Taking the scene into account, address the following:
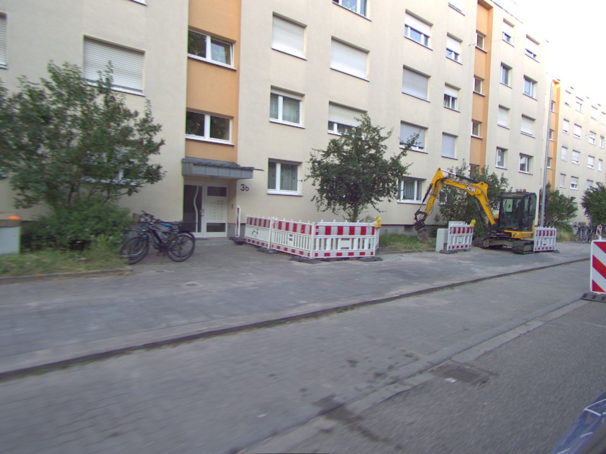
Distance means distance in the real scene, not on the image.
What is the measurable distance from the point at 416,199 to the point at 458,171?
98.5 inches

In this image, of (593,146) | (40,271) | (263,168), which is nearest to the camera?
(40,271)

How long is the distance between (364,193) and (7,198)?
36.1ft

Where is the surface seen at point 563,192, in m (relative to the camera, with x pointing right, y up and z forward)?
(22.19, 2.82, 32.60)

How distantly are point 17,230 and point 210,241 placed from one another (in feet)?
18.8

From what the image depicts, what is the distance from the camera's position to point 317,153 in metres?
16.2

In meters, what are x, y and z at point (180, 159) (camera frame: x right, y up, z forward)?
(-4.16, 2.18, 12.62)

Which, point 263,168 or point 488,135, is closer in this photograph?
point 263,168

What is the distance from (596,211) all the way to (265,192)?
38.5 meters

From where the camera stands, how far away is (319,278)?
8.02m

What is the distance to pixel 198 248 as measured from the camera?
466 inches

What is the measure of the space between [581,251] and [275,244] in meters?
15.0

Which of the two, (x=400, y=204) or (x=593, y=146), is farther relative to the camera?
(x=593, y=146)

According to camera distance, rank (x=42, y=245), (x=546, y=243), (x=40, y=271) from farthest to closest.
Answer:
(x=546, y=243) > (x=42, y=245) > (x=40, y=271)

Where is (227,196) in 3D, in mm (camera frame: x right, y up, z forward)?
(-2963, 1139, 14533)

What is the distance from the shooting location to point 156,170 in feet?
33.8

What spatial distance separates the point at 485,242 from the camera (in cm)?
1692

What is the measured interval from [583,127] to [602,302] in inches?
1771

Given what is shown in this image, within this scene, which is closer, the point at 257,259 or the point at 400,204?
the point at 257,259

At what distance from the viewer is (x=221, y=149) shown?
13.9 m

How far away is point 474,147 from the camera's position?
24586 mm

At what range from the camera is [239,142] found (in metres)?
14.0

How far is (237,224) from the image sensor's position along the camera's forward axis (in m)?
13.7
